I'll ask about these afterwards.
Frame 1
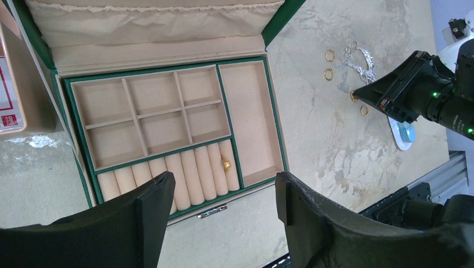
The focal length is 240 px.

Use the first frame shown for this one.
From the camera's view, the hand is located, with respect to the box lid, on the right.
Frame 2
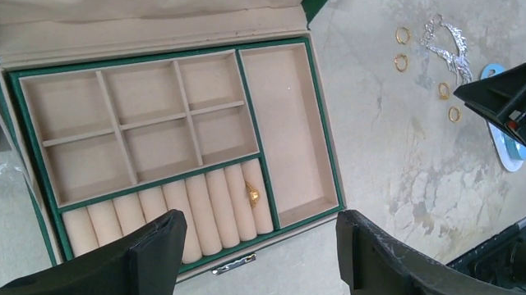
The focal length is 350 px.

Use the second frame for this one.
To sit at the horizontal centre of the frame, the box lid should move right.
